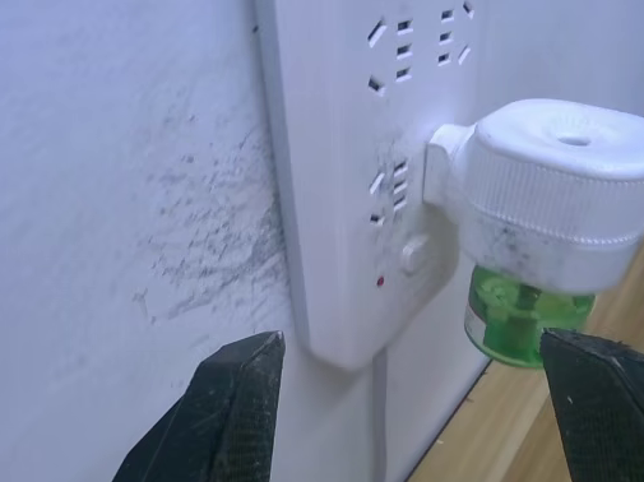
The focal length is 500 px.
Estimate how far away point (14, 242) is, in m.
0.098
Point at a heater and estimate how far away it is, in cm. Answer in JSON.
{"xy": [564, 184], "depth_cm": 12.1}
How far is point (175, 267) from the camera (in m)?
0.129
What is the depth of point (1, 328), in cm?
10.0
